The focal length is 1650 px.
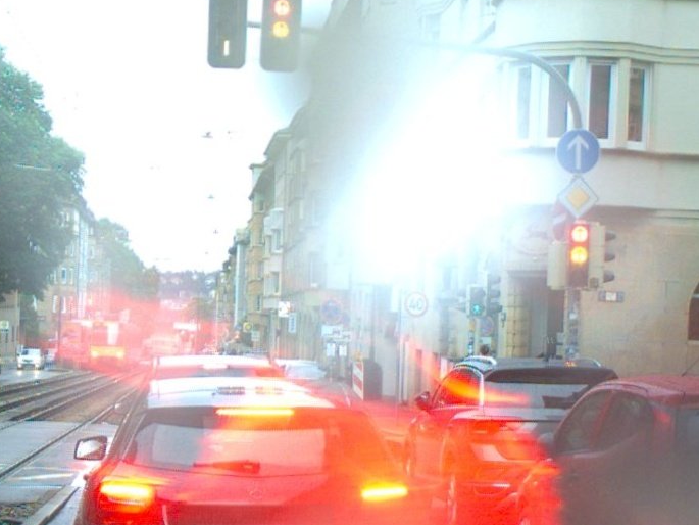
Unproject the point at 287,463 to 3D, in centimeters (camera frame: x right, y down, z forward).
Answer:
(-29, 88, 758)

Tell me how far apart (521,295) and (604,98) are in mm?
6503

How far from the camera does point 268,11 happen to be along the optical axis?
72.1ft

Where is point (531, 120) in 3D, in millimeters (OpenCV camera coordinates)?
(3787, -2825, 34999)

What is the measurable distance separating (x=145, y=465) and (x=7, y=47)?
242 ft

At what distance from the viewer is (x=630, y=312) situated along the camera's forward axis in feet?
115

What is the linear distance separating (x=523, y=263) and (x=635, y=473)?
84.9 ft

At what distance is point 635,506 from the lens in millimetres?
9261

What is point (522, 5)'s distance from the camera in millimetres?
35316

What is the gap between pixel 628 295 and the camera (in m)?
34.9

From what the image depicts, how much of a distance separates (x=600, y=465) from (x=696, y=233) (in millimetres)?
25785

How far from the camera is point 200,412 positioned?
774 centimetres

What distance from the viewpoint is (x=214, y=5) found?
21978 mm

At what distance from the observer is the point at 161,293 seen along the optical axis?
7.56 metres

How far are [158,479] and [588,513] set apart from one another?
3.55 m

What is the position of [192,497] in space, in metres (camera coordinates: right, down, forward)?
(-0.72, 1.02, 7.48)

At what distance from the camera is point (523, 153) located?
3504 cm
